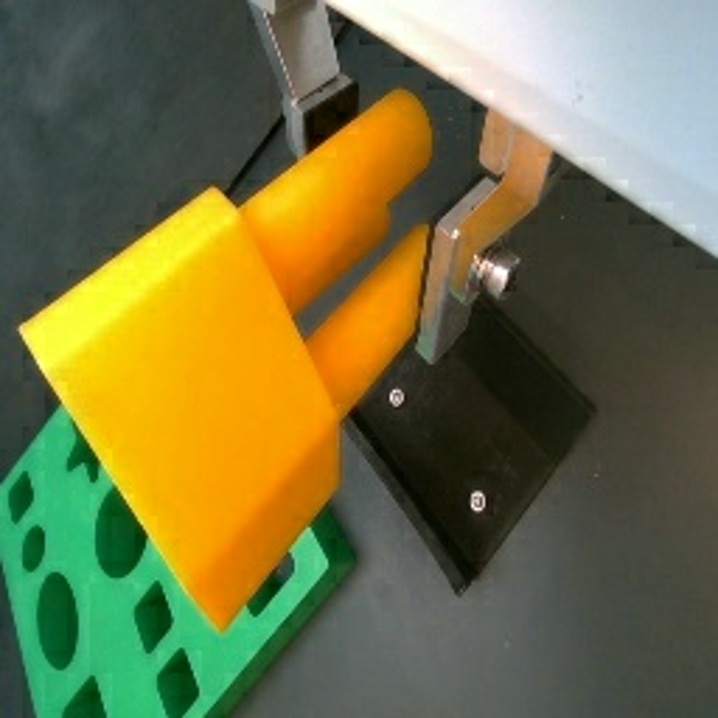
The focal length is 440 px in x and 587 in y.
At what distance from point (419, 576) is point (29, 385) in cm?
38.0

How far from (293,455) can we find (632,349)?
0.261 metres

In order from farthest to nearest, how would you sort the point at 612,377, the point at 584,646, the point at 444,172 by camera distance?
the point at 444,172 → the point at 612,377 → the point at 584,646

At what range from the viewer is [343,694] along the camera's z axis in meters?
0.293

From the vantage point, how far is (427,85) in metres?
0.368

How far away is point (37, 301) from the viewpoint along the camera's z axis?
39.3 centimetres

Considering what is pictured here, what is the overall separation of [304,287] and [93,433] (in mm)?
54

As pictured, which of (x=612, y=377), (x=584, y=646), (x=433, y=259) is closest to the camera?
(x=433, y=259)

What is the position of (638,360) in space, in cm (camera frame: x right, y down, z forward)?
(18.1, -0.1, 27.3)

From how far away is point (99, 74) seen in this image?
363mm

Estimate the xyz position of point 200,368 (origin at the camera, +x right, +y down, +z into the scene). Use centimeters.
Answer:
(-3.0, 0.1, 8.7)

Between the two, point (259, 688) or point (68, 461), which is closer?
point (259, 688)

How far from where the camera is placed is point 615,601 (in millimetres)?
252

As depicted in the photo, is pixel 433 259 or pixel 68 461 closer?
pixel 433 259

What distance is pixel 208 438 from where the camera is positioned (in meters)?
0.088

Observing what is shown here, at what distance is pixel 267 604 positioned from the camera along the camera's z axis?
0.892 ft

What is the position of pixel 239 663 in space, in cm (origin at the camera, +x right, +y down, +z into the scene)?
(-6.9, 14.0, 27.0)

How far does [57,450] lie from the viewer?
1.185 ft

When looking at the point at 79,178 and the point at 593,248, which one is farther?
the point at 79,178

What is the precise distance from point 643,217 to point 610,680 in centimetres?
21.7

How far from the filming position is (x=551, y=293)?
30.0 centimetres

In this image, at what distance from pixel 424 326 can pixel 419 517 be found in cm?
13.7

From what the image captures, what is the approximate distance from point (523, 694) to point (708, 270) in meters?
0.226
